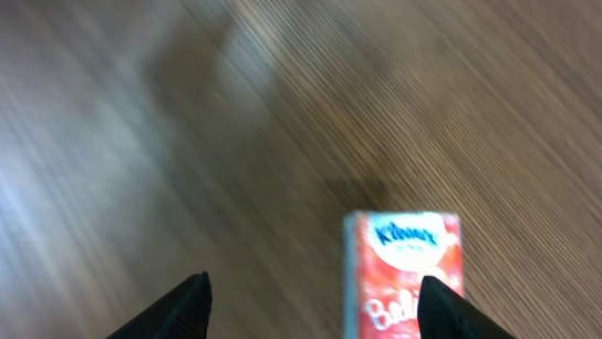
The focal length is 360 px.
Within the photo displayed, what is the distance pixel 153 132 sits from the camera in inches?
7.50

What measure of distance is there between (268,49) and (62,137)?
0.118 meters

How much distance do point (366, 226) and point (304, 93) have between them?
86 mm

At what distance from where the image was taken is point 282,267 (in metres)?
0.180

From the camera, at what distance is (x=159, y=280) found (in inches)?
6.85

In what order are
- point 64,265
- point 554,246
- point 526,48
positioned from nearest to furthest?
point 64,265, point 554,246, point 526,48

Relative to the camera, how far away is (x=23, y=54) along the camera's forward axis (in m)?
0.194

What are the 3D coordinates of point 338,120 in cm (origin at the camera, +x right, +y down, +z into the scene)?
(2.1, -2.8, 20.1)

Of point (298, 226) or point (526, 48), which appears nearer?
point (298, 226)

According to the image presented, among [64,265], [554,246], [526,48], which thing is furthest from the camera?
[526,48]

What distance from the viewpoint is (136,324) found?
6.8 cm

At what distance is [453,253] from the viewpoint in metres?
0.159

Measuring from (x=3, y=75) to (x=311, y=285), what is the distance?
19.3cm

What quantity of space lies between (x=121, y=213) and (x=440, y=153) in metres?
0.173

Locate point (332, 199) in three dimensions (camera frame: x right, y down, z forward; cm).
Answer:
(1.7, 1.6, 19.0)

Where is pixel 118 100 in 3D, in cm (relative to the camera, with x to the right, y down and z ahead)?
(-9.6, -3.7, 19.3)

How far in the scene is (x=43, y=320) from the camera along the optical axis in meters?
0.166

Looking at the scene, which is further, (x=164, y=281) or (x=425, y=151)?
(x=425, y=151)

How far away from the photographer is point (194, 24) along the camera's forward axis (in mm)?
207

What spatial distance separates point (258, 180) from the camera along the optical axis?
7.45 inches

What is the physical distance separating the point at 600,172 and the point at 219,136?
22.6cm

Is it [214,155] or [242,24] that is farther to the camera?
[242,24]

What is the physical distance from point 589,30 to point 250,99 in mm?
236
